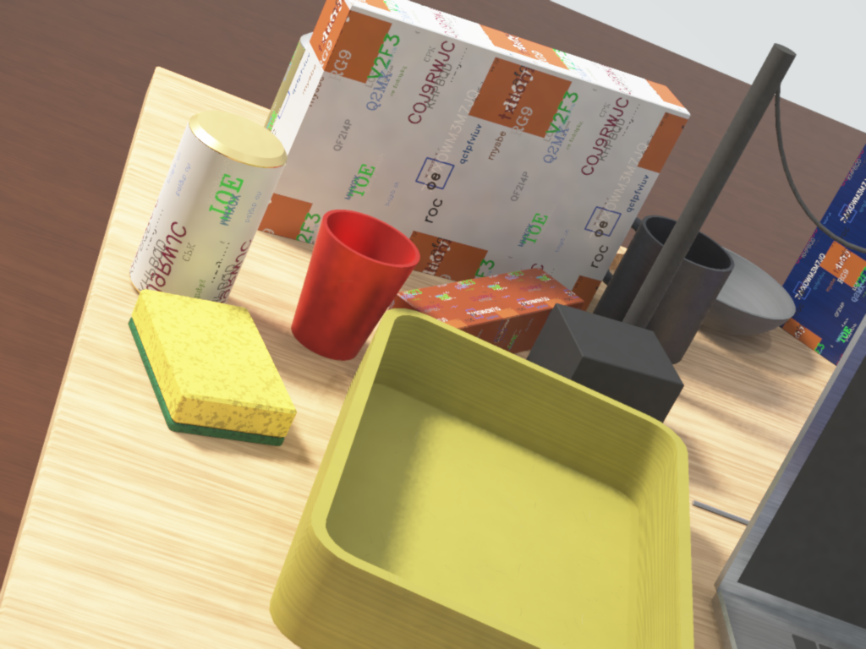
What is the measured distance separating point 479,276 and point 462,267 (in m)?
0.017

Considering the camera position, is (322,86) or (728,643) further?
(322,86)

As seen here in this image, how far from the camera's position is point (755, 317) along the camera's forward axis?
1456 millimetres

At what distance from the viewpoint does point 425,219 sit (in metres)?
1.322

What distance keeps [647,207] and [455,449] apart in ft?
10.892

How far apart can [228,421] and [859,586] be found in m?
0.409

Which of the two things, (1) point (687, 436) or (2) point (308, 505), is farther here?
(1) point (687, 436)

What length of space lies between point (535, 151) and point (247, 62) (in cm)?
283.9

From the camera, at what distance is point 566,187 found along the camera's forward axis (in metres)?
1.339

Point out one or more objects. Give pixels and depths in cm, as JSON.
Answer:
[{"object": "box", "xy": [468, 144], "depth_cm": 129.6}]

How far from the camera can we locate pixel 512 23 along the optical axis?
533.0 cm

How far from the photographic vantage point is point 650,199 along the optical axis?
4.445 meters

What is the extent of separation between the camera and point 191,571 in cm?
90.5

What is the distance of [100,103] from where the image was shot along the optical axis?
351.5 cm

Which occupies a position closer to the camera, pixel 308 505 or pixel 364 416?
pixel 308 505

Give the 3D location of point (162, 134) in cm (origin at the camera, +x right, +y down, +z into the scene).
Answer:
(-21.0, -14.8, 136.6)

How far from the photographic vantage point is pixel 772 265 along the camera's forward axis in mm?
4404

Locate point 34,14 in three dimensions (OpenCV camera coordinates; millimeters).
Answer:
(-858, -667, 3771)
